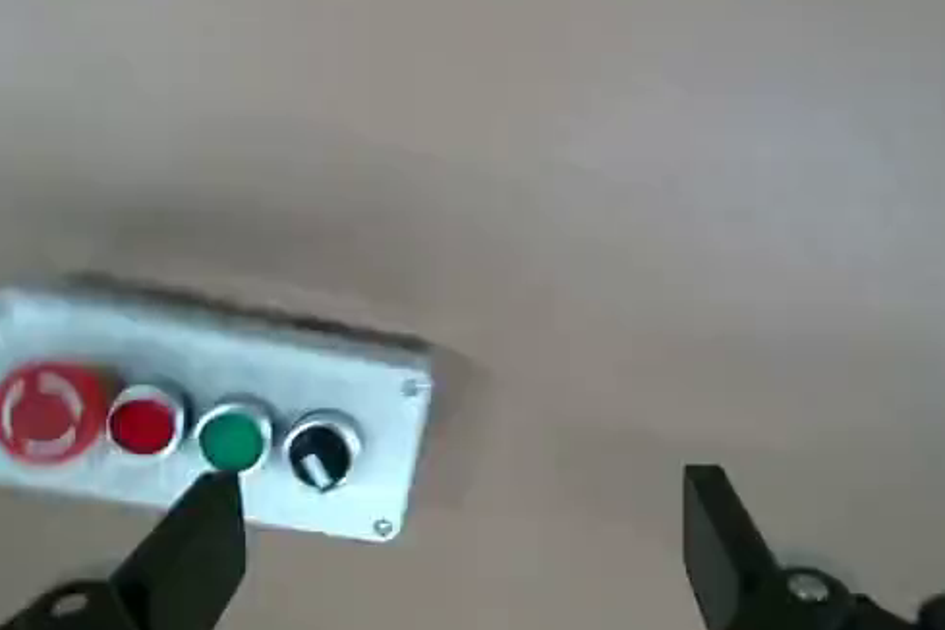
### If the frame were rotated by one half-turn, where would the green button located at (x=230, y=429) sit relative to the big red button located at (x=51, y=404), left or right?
Left

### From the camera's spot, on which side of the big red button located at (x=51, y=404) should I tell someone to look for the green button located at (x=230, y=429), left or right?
Right

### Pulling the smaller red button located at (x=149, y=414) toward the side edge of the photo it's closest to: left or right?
Left

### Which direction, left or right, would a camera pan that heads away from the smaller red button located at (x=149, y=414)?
Right

